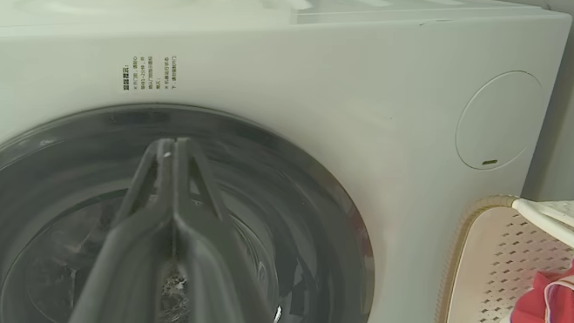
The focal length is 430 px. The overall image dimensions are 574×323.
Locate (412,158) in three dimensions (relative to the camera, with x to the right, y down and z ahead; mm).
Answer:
(127, -4, 487)

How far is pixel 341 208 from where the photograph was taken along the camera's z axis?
1.526 ft

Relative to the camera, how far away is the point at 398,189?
1.629 ft

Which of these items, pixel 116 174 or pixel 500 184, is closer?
pixel 116 174

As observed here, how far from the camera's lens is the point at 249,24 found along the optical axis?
389 mm

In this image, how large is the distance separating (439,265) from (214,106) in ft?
1.127

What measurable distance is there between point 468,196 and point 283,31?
0.291m

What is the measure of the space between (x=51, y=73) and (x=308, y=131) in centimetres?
24.3

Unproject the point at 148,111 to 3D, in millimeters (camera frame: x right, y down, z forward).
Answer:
(-116, -42, 349)

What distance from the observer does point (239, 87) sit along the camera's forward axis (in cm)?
39.1

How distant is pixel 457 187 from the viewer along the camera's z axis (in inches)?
20.56

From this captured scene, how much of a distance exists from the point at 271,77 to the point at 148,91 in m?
0.113

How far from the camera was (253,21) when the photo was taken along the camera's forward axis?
0.409 meters

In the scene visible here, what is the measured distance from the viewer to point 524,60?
49.0 cm

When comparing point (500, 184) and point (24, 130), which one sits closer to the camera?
point (24, 130)

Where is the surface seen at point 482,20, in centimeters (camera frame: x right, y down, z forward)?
(18.6, -13.7, 45.8)

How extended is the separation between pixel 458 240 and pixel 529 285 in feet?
0.330

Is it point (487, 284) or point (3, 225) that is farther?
point (487, 284)

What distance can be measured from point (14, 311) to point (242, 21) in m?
0.386

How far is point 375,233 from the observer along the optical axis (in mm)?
509

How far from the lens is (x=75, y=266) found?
43.7 cm
